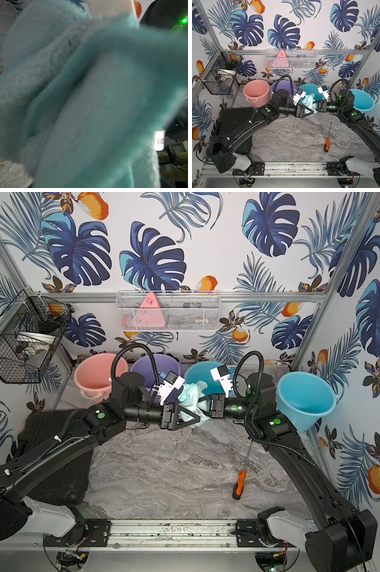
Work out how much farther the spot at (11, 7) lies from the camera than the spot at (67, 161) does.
Just about 36.7 cm.
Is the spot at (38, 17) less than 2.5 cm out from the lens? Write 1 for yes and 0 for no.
0
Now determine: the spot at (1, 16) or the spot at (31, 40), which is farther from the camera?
The spot at (1, 16), I'd say.
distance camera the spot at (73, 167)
About 4.9 cm.
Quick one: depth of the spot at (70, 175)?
Somewhere near 4.8 cm.
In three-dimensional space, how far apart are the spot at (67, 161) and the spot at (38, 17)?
Roughly 7.5 cm.
